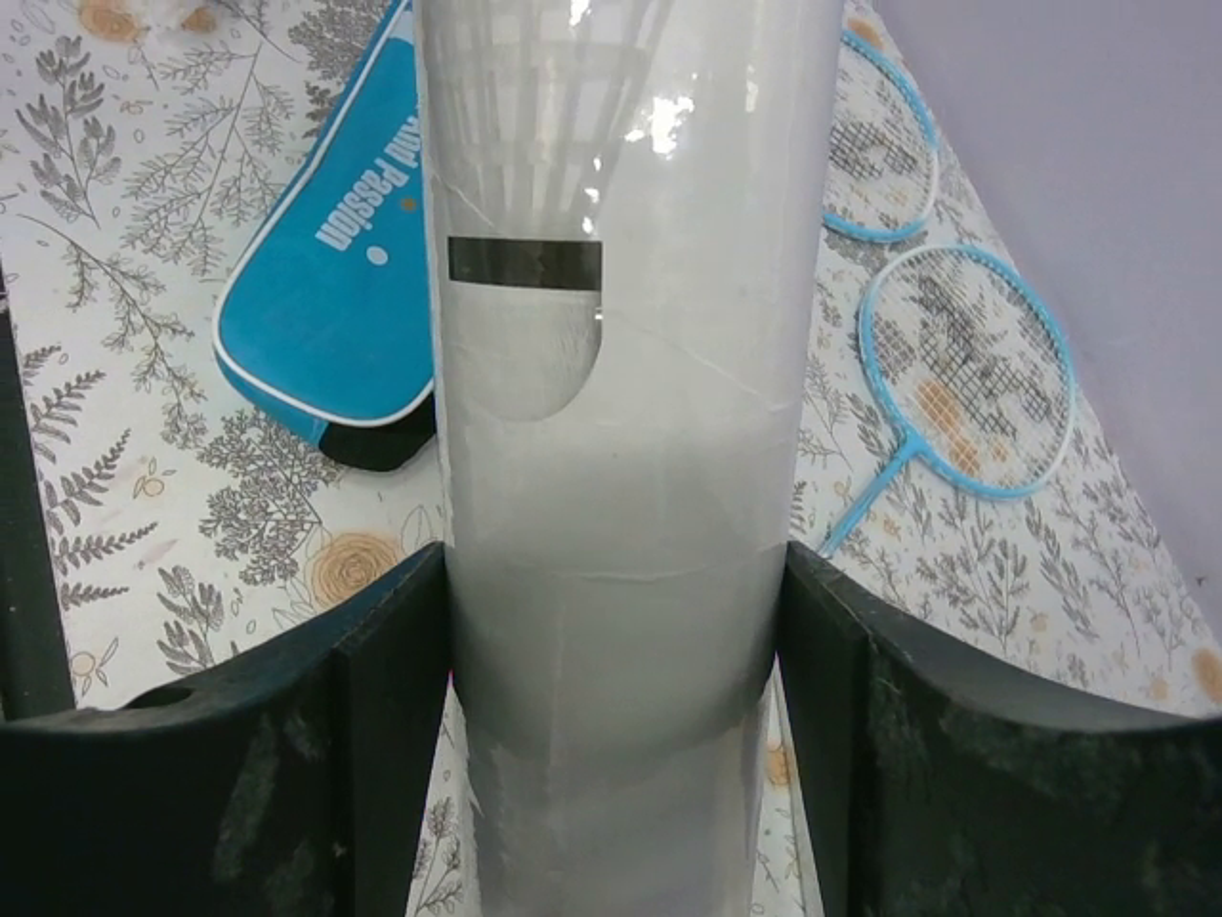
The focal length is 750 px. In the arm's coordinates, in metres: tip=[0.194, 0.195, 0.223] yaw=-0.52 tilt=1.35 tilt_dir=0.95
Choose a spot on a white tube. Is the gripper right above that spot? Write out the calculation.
White tube: pixel (621, 362)
Where the gripper would land: (609, 564)
Gap right in the picture ≈ -0.022 m
Gap up in the picture ≈ 0.007 m
Picture right, in the arm's axes = (cos(yaw), sin(yaw)) = (cos(-0.52), sin(-0.52)) = (0.868, -0.497)
Picture up, in the arm's axes = (-sin(yaw), cos(yaw)) = (0.497, 0.868)
Move = gap right × picture right + gap up × picture up = -0.022 × (0.868, -0.497) + 0.007 × (0.497, 0.868) = (-0.016, 0.017) m
Target = tip + move = (0.194, 0.195) + (-0.016, 0.017) = (0.178, 0.212) m
Distance to move = √((-0.016)² + 0.017²) = 0.023 m
Lined up (within 0.02 m)? 0.023 ≥ 0.02, so no
